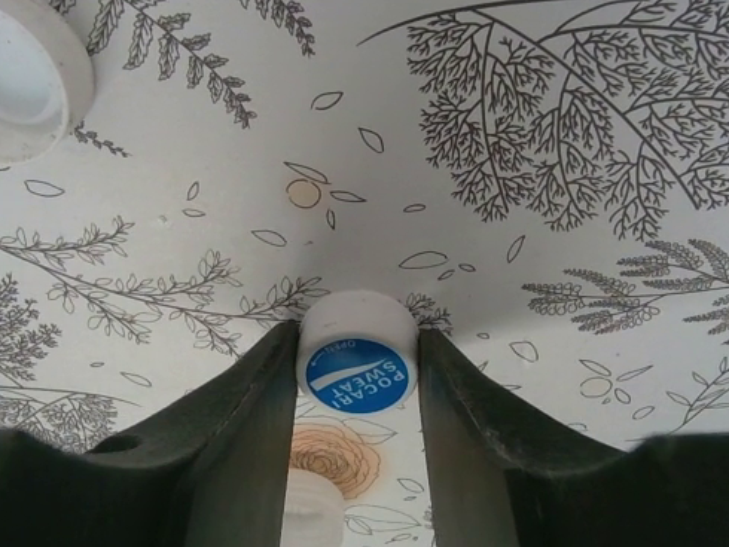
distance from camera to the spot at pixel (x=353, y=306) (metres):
0.138
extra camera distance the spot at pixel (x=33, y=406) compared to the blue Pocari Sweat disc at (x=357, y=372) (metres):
0.034
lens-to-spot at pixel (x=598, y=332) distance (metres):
0.147
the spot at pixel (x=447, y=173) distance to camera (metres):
0.124
